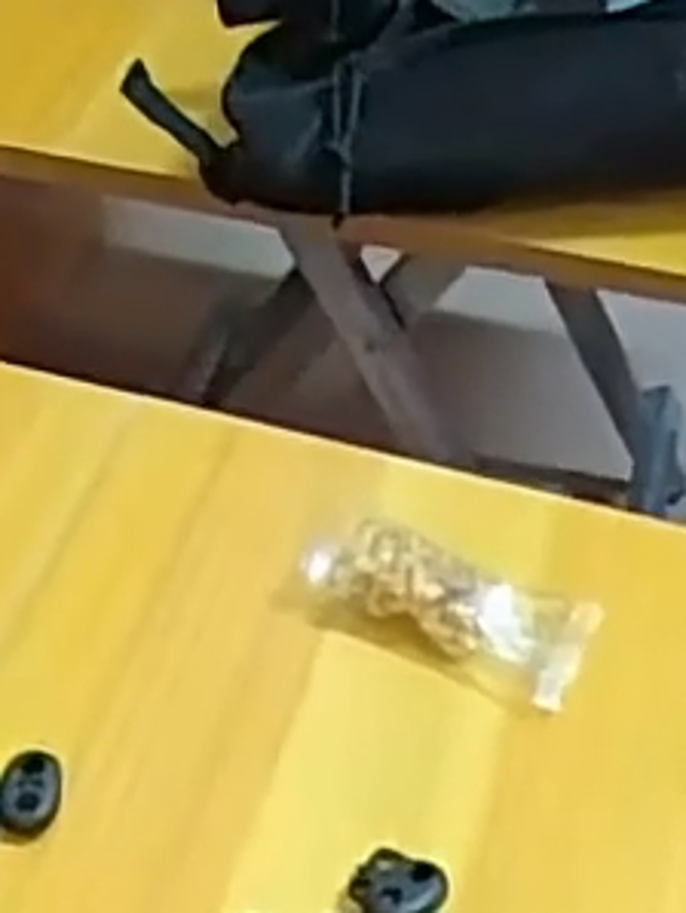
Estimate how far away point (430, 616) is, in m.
0.453
